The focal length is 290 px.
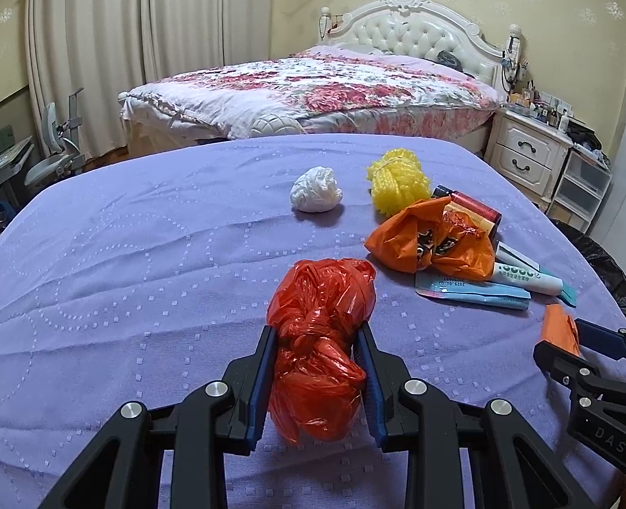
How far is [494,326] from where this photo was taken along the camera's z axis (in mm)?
163

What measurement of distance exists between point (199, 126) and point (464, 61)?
2.025 m

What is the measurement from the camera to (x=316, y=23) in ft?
7.683

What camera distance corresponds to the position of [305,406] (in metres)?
0.091

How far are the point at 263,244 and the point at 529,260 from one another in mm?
222

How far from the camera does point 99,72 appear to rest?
1587mm

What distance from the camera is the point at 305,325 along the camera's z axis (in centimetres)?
10.3

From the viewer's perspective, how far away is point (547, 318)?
0.512 ft

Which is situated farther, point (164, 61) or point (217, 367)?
point (164, 61)

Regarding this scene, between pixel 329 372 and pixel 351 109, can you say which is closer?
pixel 329 372

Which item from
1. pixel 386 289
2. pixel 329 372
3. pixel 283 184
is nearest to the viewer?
pixel 329 372

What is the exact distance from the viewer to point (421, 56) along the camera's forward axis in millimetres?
1780

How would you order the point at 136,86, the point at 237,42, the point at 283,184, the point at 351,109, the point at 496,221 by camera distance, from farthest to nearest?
the point at 237,42 > the point at 136,86 > the point at 351,109 > the point at 283,184 > the point at 496,221

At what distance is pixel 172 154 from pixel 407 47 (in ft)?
7.585

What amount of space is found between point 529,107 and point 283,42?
265.1 cm

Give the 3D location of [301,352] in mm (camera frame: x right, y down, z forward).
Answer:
(-4, 35, 100)

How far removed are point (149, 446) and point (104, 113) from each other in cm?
285.3

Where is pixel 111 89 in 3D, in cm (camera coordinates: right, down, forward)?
(-175.0, -144.8, 176.4)

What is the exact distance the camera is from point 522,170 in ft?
4.593

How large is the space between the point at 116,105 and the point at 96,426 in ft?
9.185

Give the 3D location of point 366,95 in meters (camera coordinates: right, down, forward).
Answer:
(0.147, -0.442, 0.713)

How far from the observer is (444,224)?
187 millimetres
